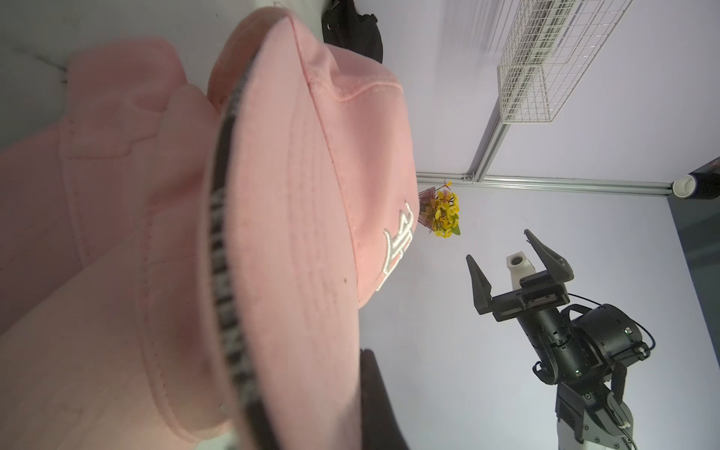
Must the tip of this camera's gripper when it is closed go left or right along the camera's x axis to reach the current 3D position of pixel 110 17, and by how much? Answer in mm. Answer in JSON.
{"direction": "left", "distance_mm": 132}

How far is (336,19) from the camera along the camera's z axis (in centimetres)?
40.3

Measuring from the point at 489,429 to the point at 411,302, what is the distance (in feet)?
1.17

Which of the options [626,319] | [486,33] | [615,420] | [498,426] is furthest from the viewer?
[498,426]

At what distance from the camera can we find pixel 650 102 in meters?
0.57

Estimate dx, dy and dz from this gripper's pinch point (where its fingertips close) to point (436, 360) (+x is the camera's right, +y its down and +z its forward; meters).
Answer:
(0.241, 0.332, 0.649)

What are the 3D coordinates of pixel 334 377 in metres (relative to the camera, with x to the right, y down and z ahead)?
(-0.005, 0.038, 0.066)

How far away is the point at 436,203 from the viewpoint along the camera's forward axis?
592 mm

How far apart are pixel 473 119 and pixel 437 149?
14.8cm

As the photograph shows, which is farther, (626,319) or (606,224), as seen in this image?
(606,224)

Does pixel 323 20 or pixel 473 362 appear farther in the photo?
pixel 473 362

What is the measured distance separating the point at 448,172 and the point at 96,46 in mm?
934

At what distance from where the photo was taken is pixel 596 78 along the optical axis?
54.3 centimetres

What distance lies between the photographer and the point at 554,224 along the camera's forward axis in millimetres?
818

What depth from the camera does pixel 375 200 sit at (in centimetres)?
12.7

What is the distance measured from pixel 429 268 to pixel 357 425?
2.672 ft

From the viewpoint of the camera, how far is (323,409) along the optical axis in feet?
0.20

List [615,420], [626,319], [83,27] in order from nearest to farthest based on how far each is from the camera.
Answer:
[83,27], [615,420], [626,319]

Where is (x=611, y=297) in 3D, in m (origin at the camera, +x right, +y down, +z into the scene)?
(0.736, 0.203, 0.721)

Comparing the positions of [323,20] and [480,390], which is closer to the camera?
[323,20]

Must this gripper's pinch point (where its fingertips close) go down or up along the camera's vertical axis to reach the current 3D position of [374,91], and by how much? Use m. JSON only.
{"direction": "up", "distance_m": 0.110}

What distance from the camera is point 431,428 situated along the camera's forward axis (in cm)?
69.2

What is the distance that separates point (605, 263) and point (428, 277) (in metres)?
0.52

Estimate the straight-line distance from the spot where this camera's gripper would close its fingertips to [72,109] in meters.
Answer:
0.17

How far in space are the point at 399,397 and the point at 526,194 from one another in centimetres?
73.9

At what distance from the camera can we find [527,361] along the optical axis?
708mm

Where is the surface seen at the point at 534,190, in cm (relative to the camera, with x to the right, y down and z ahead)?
(61.7, -10.3, 86.7)
